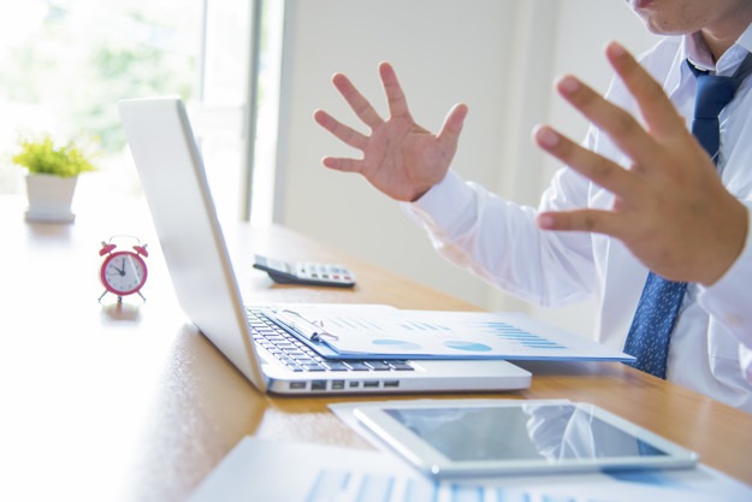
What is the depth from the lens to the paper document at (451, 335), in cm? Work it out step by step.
Edges: (270, 312), (632, 360)
True span across the view ≈ 38.5 cm
Span in pixels = √((632 - 270)² + (360 - 312)²) = 365 px
Focal length ≈ 770 px
Depth = focal length · true span / span in pixels = 770 · 38.5 / 365 = 81.2 cm
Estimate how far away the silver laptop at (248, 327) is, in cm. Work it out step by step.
Edges: (124, 100), (498, 389)
True span across the view ≈ 40.9 cm
Span in pixels = √((498 - 124)² + (389 - 100)²) = 473 px
Depth = focal length · true span / span in pixels = 770 · 40.9 / 473 = 66.6 cm
